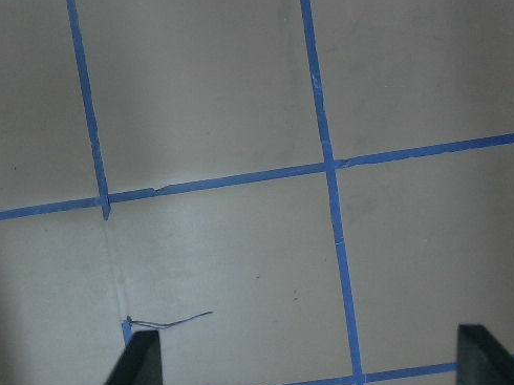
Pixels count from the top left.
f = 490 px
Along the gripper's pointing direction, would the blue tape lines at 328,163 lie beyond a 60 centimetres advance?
no
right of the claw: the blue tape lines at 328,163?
yes
